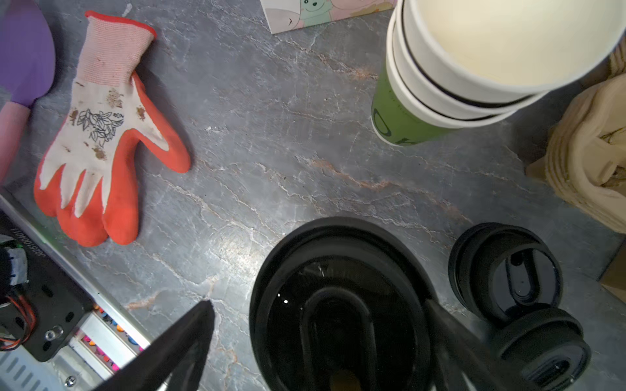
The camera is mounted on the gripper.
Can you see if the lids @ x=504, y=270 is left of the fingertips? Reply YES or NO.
NO.
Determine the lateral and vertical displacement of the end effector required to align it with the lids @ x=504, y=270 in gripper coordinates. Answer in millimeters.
The gripper should go 162 mm right and 54 mm down.
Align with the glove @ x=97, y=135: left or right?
It's left for the glove @ x=97, y=135.
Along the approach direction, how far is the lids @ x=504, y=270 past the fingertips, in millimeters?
Estimated 79 mm.
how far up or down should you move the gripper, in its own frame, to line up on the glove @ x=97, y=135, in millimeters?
You'd move 35 mm up.
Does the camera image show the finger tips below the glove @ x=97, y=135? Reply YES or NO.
YES.
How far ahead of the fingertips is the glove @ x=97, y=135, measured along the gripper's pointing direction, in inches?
6.1 in more.
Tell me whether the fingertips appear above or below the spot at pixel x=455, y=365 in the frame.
In the frame, the fingertips are above the spot at pixel x=455, y=365.
